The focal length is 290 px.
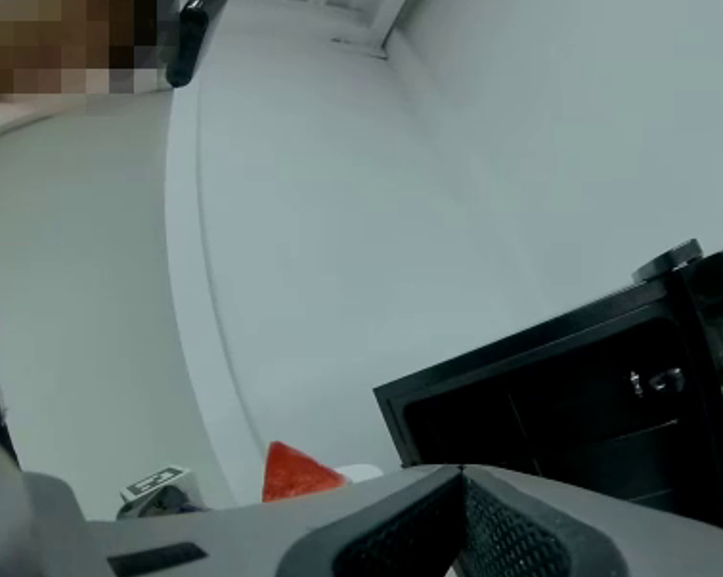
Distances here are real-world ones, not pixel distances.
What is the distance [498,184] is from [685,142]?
693 mm

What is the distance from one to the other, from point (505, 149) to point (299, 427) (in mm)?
1214

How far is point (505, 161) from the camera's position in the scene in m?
1.018

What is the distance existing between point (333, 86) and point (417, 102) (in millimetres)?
449

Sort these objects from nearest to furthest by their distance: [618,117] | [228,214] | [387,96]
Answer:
1. [618,117]
2. [228,214]
3. [387,96]

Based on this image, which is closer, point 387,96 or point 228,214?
point 228,214

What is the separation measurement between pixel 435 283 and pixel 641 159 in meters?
0.816

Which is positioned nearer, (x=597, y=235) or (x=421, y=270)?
(x=597, y=235)

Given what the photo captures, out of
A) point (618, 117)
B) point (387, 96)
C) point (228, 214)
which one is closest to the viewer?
point (618, 117)

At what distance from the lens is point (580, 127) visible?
733 mm

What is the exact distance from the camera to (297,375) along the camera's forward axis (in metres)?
0.806

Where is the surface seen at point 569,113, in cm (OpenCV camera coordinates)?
(65.8, -64.9, 76.5)

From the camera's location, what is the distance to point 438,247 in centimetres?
111.1

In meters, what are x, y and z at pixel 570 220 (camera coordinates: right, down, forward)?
(0.681, -0.257, 0.796)

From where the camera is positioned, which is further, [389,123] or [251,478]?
[389,123]

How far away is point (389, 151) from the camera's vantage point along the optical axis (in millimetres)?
1283

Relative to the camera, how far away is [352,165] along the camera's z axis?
1.184m

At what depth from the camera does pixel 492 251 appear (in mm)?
1078

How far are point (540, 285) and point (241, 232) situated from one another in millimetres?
1047

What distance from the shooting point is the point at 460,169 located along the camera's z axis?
122.7cm

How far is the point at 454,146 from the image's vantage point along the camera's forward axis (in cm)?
125.6

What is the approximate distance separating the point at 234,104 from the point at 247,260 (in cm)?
79.3

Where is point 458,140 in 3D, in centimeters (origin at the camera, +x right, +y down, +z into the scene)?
(40.5, -70.2, 123.7)
